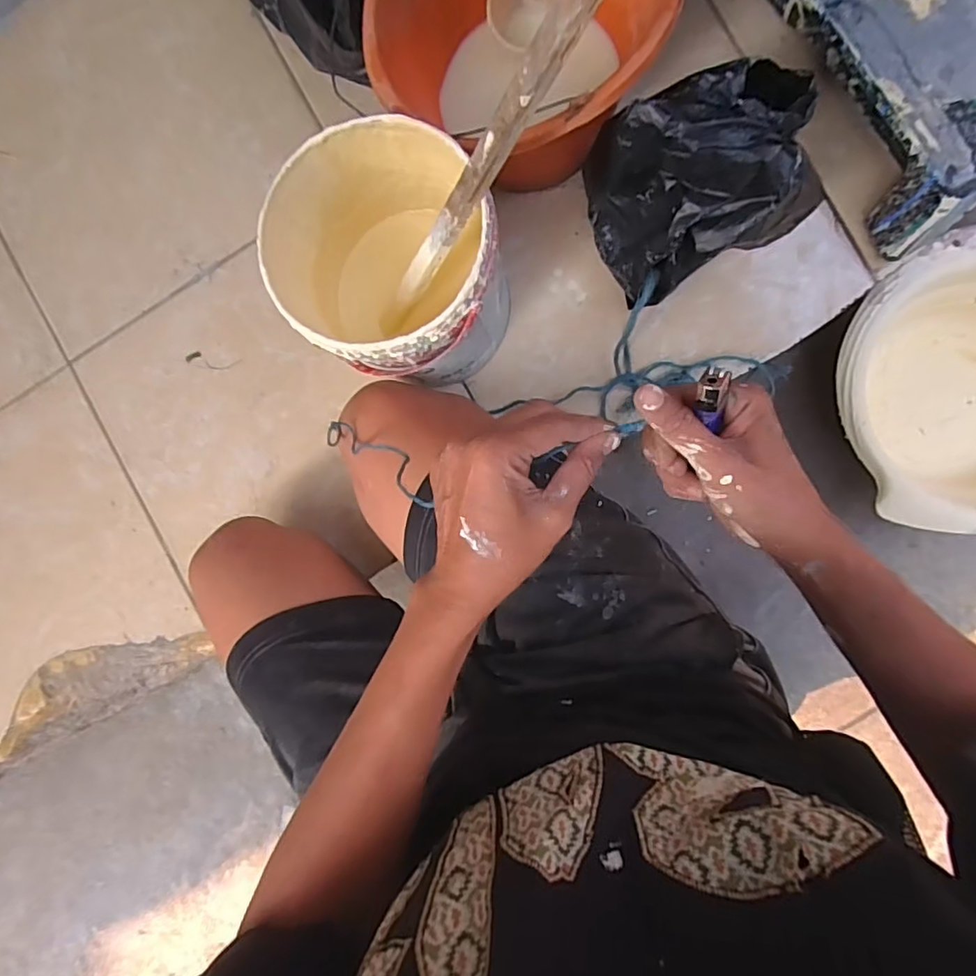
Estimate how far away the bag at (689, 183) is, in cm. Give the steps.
Edges: (588, 218), (817, 96)
Real size: about 21.7 cm
Size in the image = sqrt((817 - 588)^2 + (218 - 96)^2) = 259 px
Focal length: about 550 px
Depth = focal length * real size / size in the image = 550 * 21.7 / 259 = 46.1 cm
